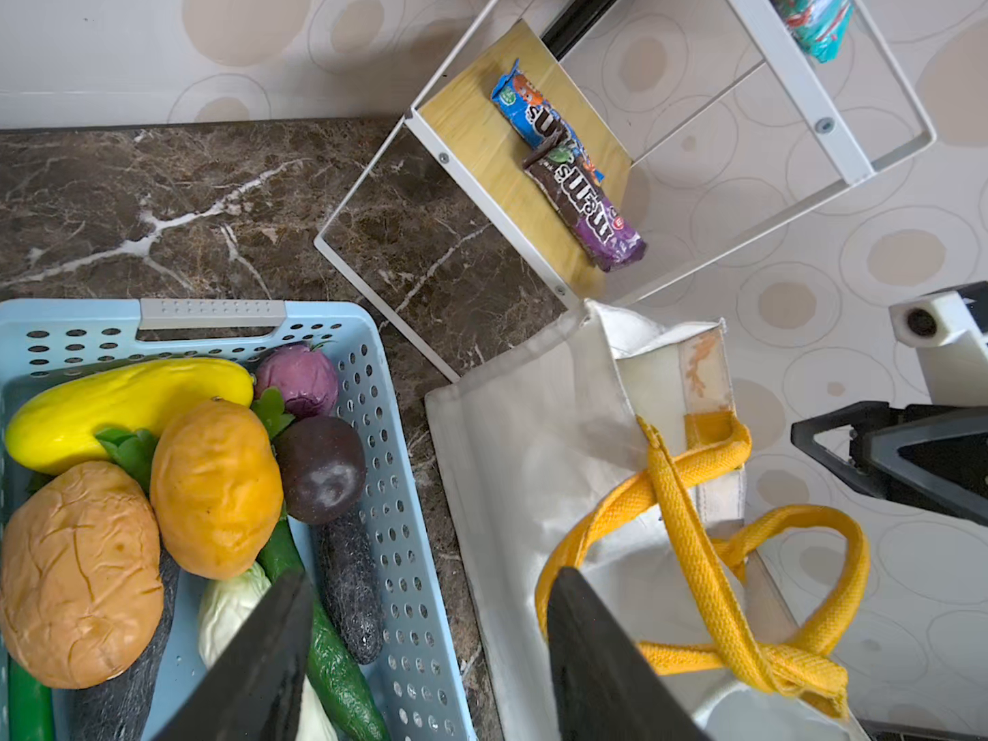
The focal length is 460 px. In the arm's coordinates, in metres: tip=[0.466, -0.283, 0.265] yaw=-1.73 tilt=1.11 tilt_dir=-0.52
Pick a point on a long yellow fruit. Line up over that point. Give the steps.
Long yellow fruit: at (131, 398)
Going straight down, the gripper lands at: (186, 614)
Offset right in the image ≈ -0.059 m
Offset up in the image ≈ 0.096 m
Image right, in the arm's axes = (cos(yaw), sin(yaw)) = (cos(-1.73), sin(-1.73)) = (-0.159, -0.987)
Image up, in the arm's axes = (-sin(yaw), cos(yaw)) = (0.987, -0.159)
Move = offset right · image right + offset up · image up = -0.059 · (-0.159, -0.987) + 0.096 · (0.987, -0.159) = (0.104, 0.043) m
Goal = tip + move = (0.466, -0.283) + (0.104, 0.043) = (0.570, -0.240) m
Distance to move = √(0.104² + 0.043²) = 0.113 m
Lined up already (within 0.02 m)? 0.113 ≥ 0.02, so no
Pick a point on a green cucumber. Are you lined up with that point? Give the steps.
Green cucumber: at (336, 677)
Going straight down, the gripper lands at: (186, 614)
Offset right in the image ≈ 0.087 m
Offset up in the image ≈ -0.032 m
Image right, in the arm's axes = (cos(yaw), sin(yaw)) = (cos(-1.73), sin(-1.73)) = (-0.159, -0.987)
Image up, in the arm's axes = (-sin(yaw), cos(yaw)) = (0.987, -0.159)
Move = offset right · image right + offset up · image up = 0.087 · (-0.159, -0.987) + (-0.032) · (0.987, -0.159) = (-0.045, -0.081) m
Goal = tip + move = (0.466, -0.283) + (-0.045, -0.081) = (0.421, -0.364) m
Distance to move = √((-0.045)² + (-0.081)²) = 0.093 m
Lined up (within 0.02 m)? 0.093 ≥ 0.02, so no
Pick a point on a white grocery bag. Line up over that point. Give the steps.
White grocery bag: at (541, 441)
Going straight down, the gripper lands at: (186, 614)
Offset right in the image ≈ 0.177 m
Offset up in the image ≈ 0.093 m
Image right, in the arm's axes = (cos(yaw), sin(yaw)) = (cos(-1.73), sin(-1.73)) = (-0.159, -0.987)
Image up, in the arm's axes = (-sin(yaw), cos(yaw)) = (0.987, -0.159)
Move = offset right · image right + offset up · image up = 0.177 · (-0.159, -0.987) + 0.093 · (0.987, -0.159) = (0.064, -0.189) m
Goal = tip + move = (0.466, -0.283) + (0.064, -0.189) = (0.530, -0.472) m
Distance to move = √(0.064² + (-0.189)²) = 0.200 m
Lined up already (within 0.02 m)? 0.200 ≥ 0.02, so no
